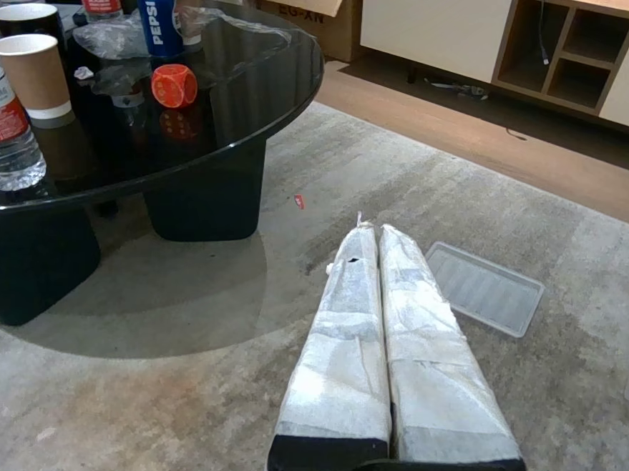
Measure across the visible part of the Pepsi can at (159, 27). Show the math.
Physical size ~ 6.2 cm
Edges: (143, 30), (179, 24)
Apparent size = sqrt((179 - 143)**2 + (30 - 24)**2) = 36 px
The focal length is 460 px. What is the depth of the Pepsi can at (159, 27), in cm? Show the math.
Depth = focal length * physical size / apparent size = 460 * 6.2 / 36 = 79.2 cm
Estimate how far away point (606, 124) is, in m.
1.628
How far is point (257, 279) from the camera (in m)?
1.048
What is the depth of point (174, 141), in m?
0.614
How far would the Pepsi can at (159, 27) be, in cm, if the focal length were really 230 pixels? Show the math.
Depth = focal length * physical size / apparent size = 230 * 6.2 / 36 = 39.6 cm
